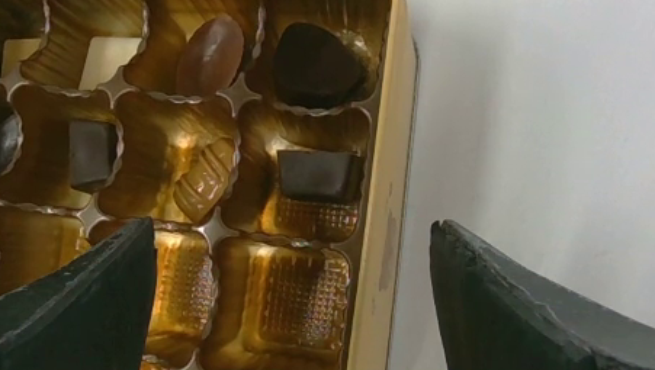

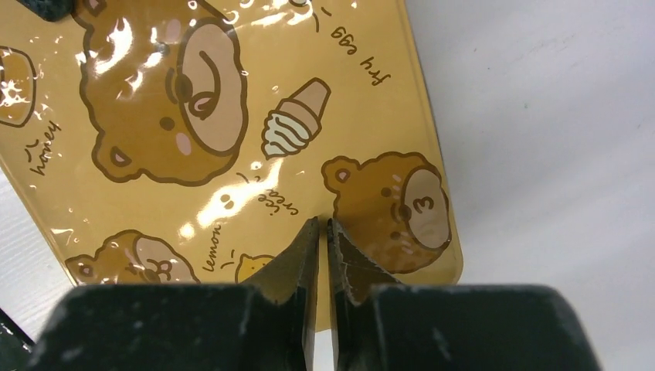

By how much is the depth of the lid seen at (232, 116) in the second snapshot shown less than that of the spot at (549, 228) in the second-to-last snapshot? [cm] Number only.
7.8

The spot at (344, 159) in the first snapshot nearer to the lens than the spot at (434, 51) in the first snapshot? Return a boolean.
True

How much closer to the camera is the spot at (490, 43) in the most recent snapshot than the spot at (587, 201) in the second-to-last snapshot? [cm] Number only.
3.6

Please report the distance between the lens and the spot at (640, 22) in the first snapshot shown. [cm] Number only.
22.1

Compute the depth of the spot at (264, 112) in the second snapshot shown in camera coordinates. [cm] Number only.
14.1

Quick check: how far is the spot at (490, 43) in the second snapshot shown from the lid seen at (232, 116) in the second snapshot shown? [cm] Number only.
14.4

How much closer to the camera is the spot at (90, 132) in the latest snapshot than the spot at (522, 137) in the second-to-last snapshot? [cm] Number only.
8.2

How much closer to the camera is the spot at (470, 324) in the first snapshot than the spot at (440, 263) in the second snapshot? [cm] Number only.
4.4

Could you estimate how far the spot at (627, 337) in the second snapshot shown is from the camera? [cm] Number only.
23.5

